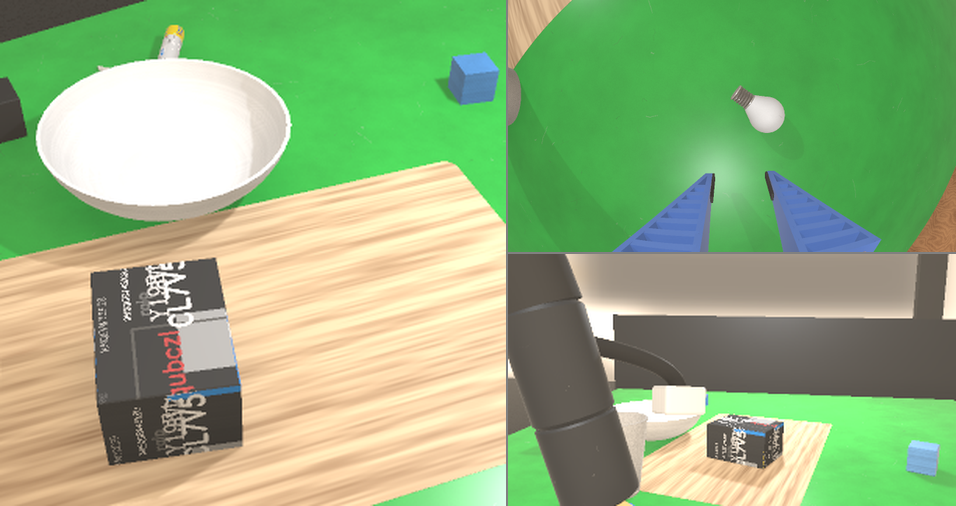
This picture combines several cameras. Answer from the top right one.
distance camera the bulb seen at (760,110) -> 13.0 centimetres
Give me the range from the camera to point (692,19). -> 13.7 centimetres
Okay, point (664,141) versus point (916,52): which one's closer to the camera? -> Point (664,141)
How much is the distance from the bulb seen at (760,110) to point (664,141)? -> 7.3 centimetres
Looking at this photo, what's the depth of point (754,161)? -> 15.7 centimetres
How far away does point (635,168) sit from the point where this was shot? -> 14.4 centimetres
